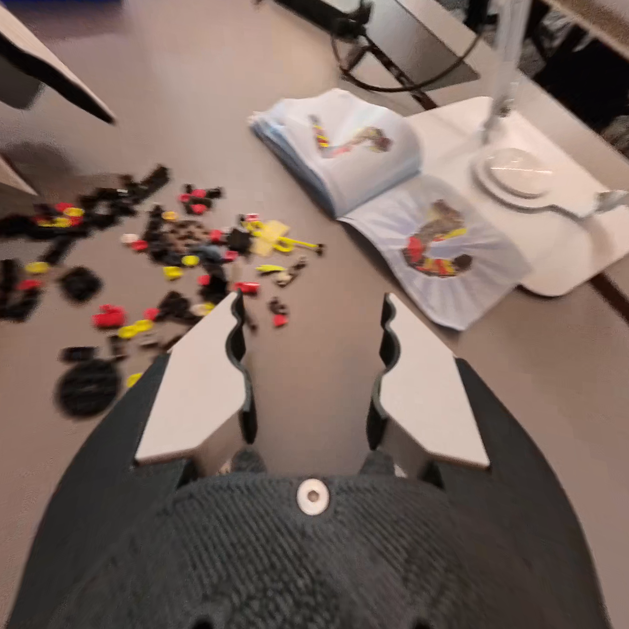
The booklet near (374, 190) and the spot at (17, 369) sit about 273 millimetres from each other.
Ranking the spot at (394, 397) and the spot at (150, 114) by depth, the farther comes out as the spot at (150, 114).
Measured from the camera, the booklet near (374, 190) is 227 millimetres away.
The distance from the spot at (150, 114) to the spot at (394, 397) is 322 millimetres.
